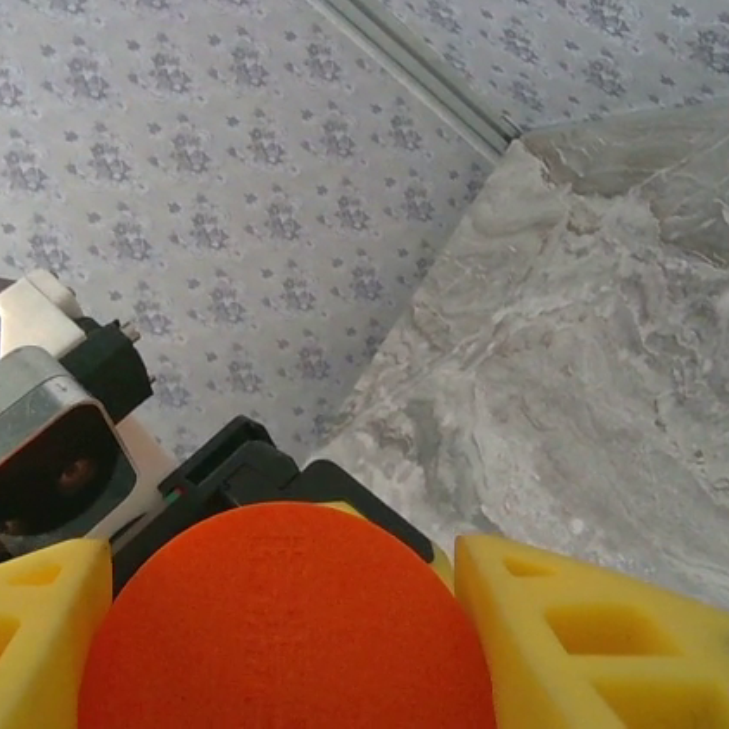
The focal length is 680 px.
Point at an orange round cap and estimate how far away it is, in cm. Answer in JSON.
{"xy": [280, 615], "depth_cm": 7.7}
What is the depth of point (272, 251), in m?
0.784
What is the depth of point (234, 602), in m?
0.078
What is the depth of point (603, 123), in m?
0.647
